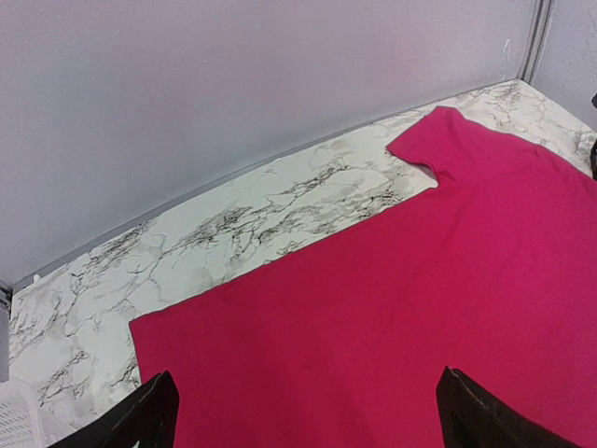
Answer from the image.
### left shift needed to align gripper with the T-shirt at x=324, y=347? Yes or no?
No.

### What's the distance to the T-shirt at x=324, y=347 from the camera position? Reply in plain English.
The camera sees the T-shirt at x=324, y=347 at a depth of 0.281 metres.

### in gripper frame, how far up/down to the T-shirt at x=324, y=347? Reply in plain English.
The up/down move of the end effector in its own frame that lines it up with the T-shirt at x=324, y=347 is 0.129 metres down.

